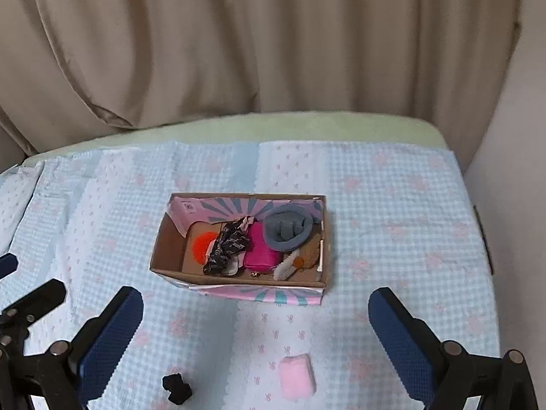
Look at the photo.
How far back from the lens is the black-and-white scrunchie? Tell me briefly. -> The depth is 0.487 m.
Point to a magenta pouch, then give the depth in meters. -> (262, 253), 0.504 m
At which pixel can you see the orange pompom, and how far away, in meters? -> (202, 245), 0.530 m
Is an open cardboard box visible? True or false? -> true
